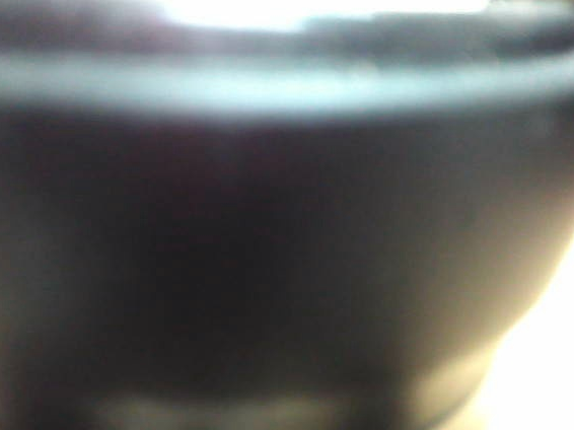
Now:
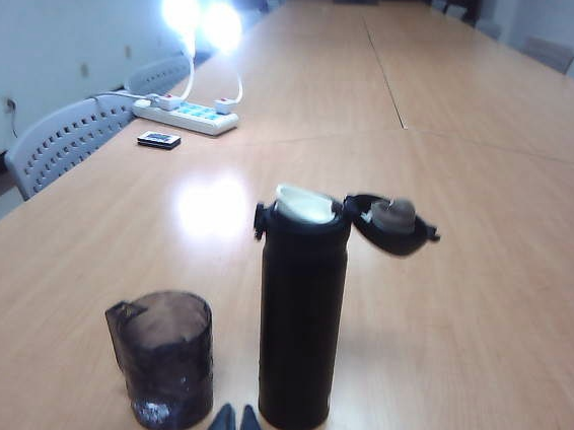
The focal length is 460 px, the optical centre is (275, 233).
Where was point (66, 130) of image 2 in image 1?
out of view
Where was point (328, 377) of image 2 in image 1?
out of view
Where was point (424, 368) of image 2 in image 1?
out of view
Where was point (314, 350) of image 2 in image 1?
out of view
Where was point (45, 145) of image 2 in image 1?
out of view
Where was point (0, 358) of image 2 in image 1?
out of view
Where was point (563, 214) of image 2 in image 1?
out of view
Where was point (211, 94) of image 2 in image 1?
out of view
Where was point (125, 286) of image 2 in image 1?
out of view
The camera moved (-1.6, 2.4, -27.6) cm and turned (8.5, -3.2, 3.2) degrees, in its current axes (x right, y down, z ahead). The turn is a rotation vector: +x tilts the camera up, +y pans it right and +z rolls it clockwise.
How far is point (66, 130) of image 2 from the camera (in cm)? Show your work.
Match in image 1: out of view, so can't triangulate
Depth ≈ 101.9 cm
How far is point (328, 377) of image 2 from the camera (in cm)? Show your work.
Match in image 1: out of view, so can't triangulate
Depth ≈ 39.2 cm
